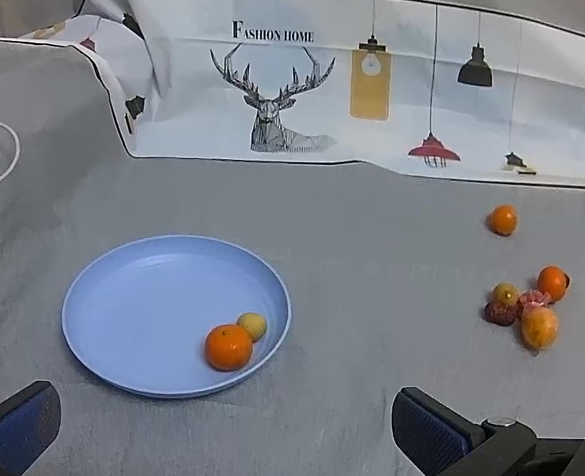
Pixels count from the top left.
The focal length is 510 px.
<question>Give me the range from the camera to the surface at (x=436, y=187). Use mm. Roughly is fine.</question>
<answer>It's roughly 682 millimeters from the lens.</answer>
<question>Tell me if the surface at (x=324, y=46) is beyond 300 millimeters from the camera. Yes or no?</question>
<answer>yes</answer>
<question>Let me know the depth of the surface at (x=240, y=64). Use mm. Roughly is fine.</question>
<answer>Approximately 769 millimeters.</answer>
<question>Along the viewing direction, how far away is the surface at (x=73, y=472) (mm)? Roughly is fine.</question>
<answer>The camera is 319 millimeters from the surface at (x=73, y=472).</answer>
